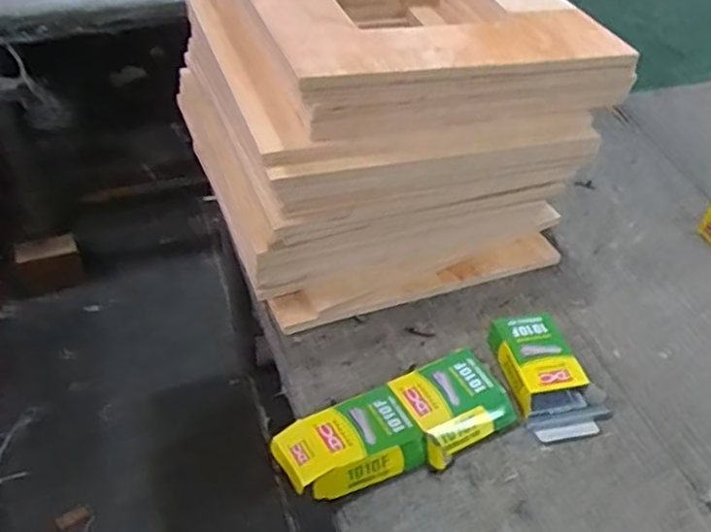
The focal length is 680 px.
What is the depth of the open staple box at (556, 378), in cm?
79.1
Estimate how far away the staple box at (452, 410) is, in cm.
75.2
